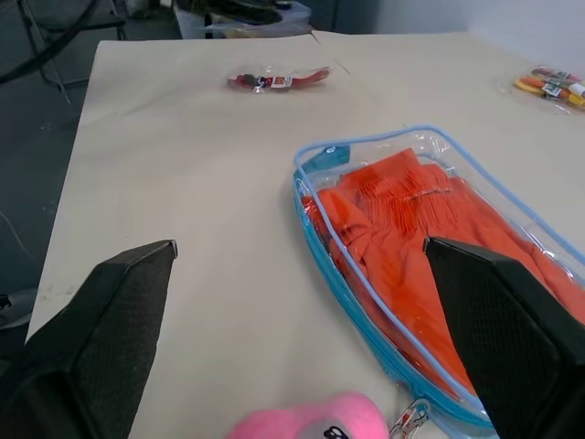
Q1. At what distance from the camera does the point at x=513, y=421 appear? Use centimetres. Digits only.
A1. 6.5

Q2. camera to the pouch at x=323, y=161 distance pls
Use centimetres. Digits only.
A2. 33.6

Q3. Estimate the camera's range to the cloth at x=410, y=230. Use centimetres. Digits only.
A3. 28.4

